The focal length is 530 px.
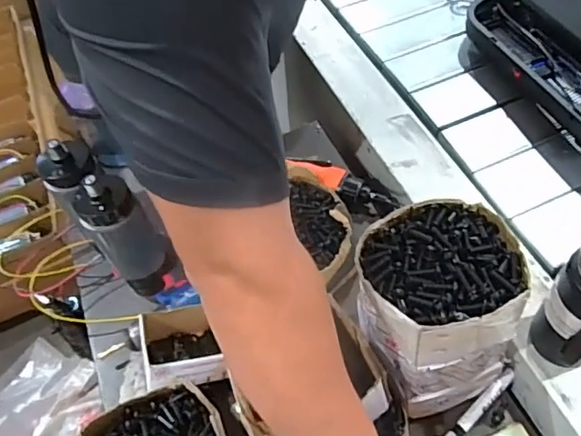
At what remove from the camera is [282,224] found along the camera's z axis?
0.411 m

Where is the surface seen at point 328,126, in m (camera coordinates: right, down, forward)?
(0.073, -0.178, 1.019)

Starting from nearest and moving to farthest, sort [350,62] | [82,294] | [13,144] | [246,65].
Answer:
[246,65], [82,294], [350,62], [13,144]

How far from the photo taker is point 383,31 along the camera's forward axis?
3.539ft

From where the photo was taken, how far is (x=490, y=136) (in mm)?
872

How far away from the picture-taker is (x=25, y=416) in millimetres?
1289

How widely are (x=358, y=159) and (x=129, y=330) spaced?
1.573ft

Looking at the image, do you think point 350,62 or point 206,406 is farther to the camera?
point 350,62

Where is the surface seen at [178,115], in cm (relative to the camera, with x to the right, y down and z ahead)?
(-7.5, -7.0, 36.2)

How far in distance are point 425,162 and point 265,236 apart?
1.652ft

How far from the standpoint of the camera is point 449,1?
106.5cm

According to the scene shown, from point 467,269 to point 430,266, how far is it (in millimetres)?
35

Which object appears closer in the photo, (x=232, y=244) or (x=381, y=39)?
(x=232, y=244)

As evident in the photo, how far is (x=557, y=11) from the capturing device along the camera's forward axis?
921mm

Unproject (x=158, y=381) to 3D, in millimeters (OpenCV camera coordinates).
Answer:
(-160, 199, 678)

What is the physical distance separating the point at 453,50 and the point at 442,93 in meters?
0.106

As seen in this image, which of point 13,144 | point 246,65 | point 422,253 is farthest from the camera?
point 13,144

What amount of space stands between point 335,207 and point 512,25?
1.630 feet

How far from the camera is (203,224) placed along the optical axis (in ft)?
1.283

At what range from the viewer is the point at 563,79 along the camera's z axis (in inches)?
33.65

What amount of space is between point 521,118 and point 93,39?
718 mm

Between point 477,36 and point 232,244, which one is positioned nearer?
point 232,244

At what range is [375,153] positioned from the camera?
0.864 m
